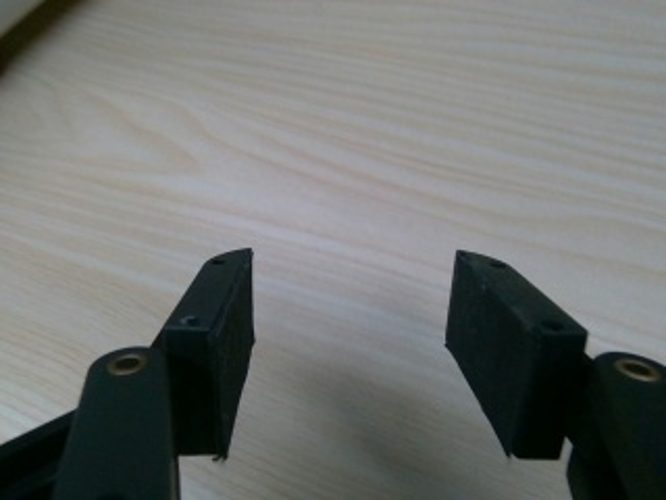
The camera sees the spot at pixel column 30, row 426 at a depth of 12.0 cm.
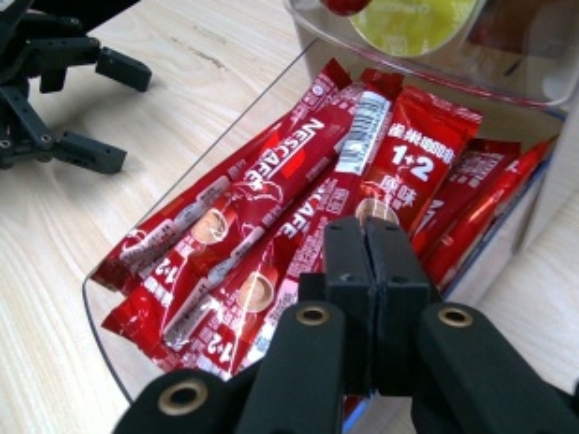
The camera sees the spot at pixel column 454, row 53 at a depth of 12.4 cm.
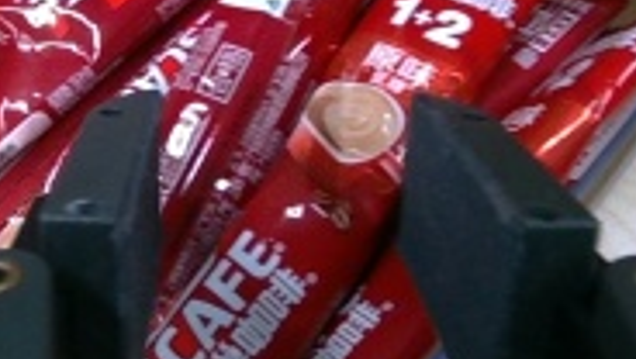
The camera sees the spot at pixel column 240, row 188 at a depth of 11.6 cm.
